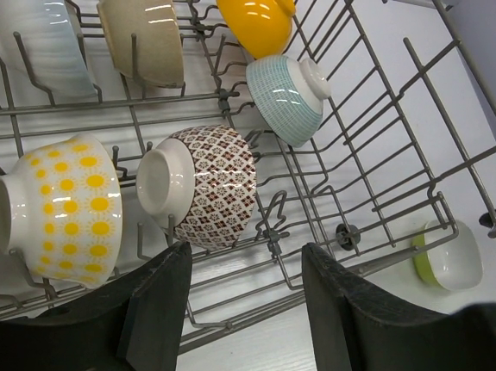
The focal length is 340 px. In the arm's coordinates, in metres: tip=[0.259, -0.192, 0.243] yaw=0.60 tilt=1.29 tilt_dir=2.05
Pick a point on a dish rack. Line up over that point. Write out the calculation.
Dish rack: at (323, 201)
Where the gripper would land: (175, 302)
Error right in the image ≈ 0.185 m
Error up in the image ≈ 0.140 m
Image right, in the arm's axes = (cos(yaw), sin(yaw)) = (cos(0.60), sin(0.60)) = (0.825, 0.565)
Image up, in the arm's axes = (-sin(yaw), cos(yaw)) = (-0.565, 0.825)
Move = error right · image right + error up · image up = 0.185 · (0.825, 0.565) + 0.140 · (-0.565, 0.825) = (0.074, 0.220) m
New position = tip + move = (0.259, -0.192) + (0.074, 0.220) = (0.333, 0.028) m
Distance to move = √(0.074² + 0.220²) = 0.232 m
Lined up to begin with (within 0.02 m)? 0.232 ≥ 0.02, so no
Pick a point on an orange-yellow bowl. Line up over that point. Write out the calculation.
Orange-yellow bowl: at (260, 23)
Where the gripper would land: (175, 302)
Error right in the image ≈ 0.053 m
Error up in the image ≈ 0.295 m
Image right, in the arm's axes = (cos(yaw), sin(yaw)) = (cos(0.60), sin(0.60)) = (0.825, 0.565)
Image up, in the arm's axes = (-sin(yaw), cos(yaw)) = (-0.565, 0.825)
Move = error right · image right + error up · image up = 0.053 · (0.825, 0.565) + 0.295 · (-0.565, 0.825) = (-0.123, 0.273) m
New position = tip + move = (0.259, -0.192) + (-0.123, 0.273) = (0.136, 0.081) m
Distance to move = √((-0.123)² + 0.273²) = 0.299 m
Lined up to begin with (within 0.02 m)? 0.299 ≥ 0.02, so no
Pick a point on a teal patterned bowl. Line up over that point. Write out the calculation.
Teal patterned bowl: at (290, 90)
Where the gripper would land: (175, 302)
Error right in the image ≈ 0.083 m
Error up in the image ≈ 0.203 m
Image right, in the arm's axes = (cos(yaw), sin(yaw)) = (cos(0.60), sin(0.60)) = (0.825, 0.565)
Image up, in the arm's axes = (-sin(yaw), cos(yaw)) = (-0.565, 0.825)
Move = error right · image right + error up · image up = 0.083 · (0.825, 0.565) + 0.203 · (-0.565, 0.825) = (-0.046, 0.214) m
New position = tip + move = (0.259, -0.192) + (-0.046, 0.214) = (0.213, 0.022) m
Distance to move = √((-0.046)² + 0.214²) = 0.219 m
Lined up to begin with (within 0.02 m)? 0.219 ≥ 0.02, so no
